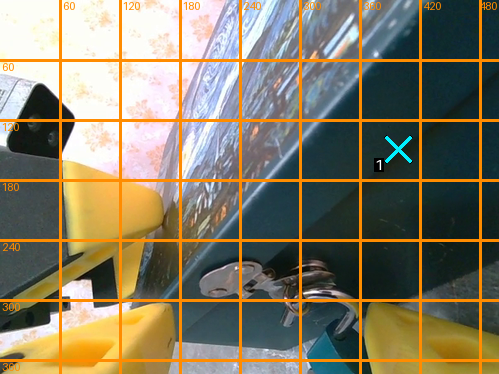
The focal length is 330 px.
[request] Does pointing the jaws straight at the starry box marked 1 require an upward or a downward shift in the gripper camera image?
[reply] up
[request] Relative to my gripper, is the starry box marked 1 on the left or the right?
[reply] right
